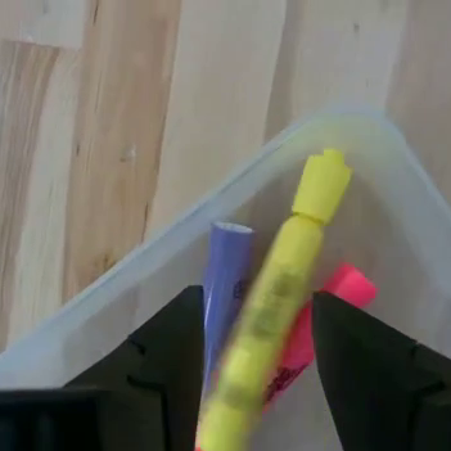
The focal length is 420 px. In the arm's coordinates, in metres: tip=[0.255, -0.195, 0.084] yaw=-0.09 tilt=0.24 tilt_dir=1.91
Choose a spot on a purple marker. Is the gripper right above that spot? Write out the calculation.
Purple marker: pixel (230, 237)
Going straight down, the gripper lands at: (265, 265)
Offset right in the image ≈ -0.014 m
Offset up in the image ≈ 0.010 m
Image right, in the arm's axes = (cos(yaw), sin(yaw)) = (cos(-0.09), sin(-0.09)) = (0.996, -0.090)
Image up, in the arm's axes = (-sin(yaw), cos(yaw)) = (0.090, 0.996)
Move = offset right * image right + offset up * image up = -0.014 * (0.996, -0.090) + 0.010 * (0.090, 0.996) = (-0.013, 0.011) m
Goal = tip + move = (0.255, -0.195) + (-0.013, 0.011) = (0.242, -0.184) m
Distance to move = sqrt((-0.013)^2 + 0.011^2) = 0.017 m
Lined up (within 0.02 m)? 0.017 < 0.02, so yes
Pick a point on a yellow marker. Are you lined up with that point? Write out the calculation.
Yellow marker: pixel (276, 296)
Going straight down, the gripper lands at: (265, 265)
Offset right in the image ≈ 0.004 m
Offset up in the image ≈ -0.012 m
Image right, in the arm's axes = (cos(yaw), sin(yaw)) = (cos(-0.09), sin(-0.09)) = (0.996, -0.090)
Image up, in the arm's axes = (-sin(yaw), cos(yaw)) = (0.090, 0.996)
Move = offset right * image right + offset up * image up = 0.004 * (0.996, -0.090) + (-0.012) * (0.090, 0.996) = (0.003, -0.012) m
Goal = tip + move = (0.255, -0.195) + (0.003, -0.012) = (0.258, -0.207) m
Distance to move = sqrt(0.003^2 + (-0.012)^2) = 0.012 m
Lined up (within 0.02 m)? 0.012 < 0.02, so yes
